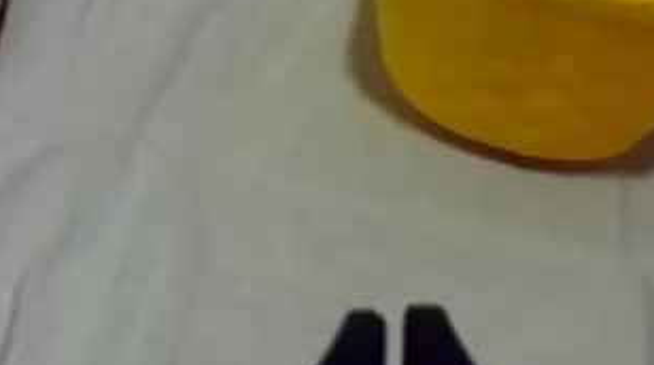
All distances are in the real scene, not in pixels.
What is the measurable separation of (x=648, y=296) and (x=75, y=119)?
0.256 m

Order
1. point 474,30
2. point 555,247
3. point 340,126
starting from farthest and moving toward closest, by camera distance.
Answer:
1. point 340,126
2. point 555,247
3. point 474,30

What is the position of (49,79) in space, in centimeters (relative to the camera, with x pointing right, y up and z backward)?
(-12.8, 4.7, -36.3)

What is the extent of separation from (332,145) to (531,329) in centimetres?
11.7

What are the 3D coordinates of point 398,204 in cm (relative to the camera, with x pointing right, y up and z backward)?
(2.9, -0.9, -34.1)

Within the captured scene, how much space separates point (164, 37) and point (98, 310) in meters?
0.154

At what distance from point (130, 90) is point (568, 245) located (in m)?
0.204

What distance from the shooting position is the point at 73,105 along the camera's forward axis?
13.98 inches

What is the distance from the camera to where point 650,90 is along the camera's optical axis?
32.2 cm

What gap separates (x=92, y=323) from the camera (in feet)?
0.939

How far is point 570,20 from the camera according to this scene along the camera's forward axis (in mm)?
291

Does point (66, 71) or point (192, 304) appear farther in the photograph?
point (66, 71)

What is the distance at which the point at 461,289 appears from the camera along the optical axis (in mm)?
317

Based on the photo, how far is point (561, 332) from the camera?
0.308 metres

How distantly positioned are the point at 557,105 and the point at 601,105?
1.9cm

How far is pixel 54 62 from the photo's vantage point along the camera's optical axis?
14.57 inches

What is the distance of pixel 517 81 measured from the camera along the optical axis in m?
0.326

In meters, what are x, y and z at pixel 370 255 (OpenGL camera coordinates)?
(0.017, -0.029, -0.321)

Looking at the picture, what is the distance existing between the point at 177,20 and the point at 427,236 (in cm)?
16.9

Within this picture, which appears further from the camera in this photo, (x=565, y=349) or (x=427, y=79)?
(x=427, y=79)

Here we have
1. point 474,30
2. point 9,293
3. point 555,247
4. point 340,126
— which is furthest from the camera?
point 340,126

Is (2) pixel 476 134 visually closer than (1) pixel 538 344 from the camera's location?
No

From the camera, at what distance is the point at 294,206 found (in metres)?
0.333
